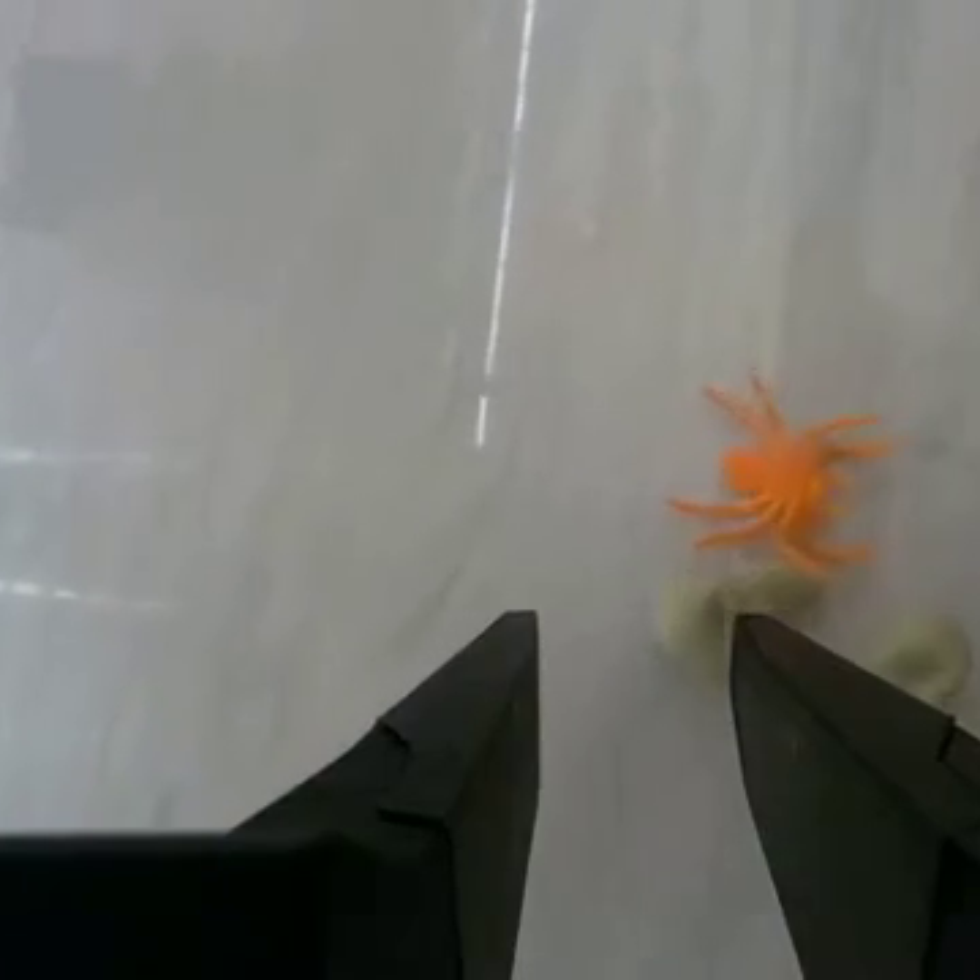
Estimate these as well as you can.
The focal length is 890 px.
Relative to the gripper, the orange spider located at column 782, row 485 is on the right.
Relative to where the jaws point in the wrist view, the orange spider located at column 782, row 485 is 0.9 centimetres up.
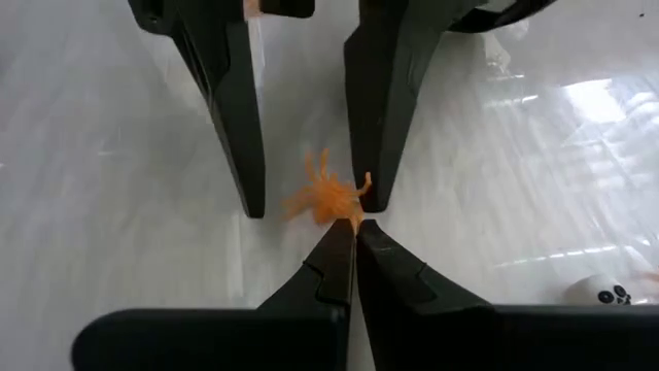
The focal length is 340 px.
Relative to the gripper, the small orange spider decoration located at column 327, row 196 is on the left.
Relative to where the jaws point in the wrist view, the small orange spider decoration located at column 327, row 196 is 1.4 centimetres up.
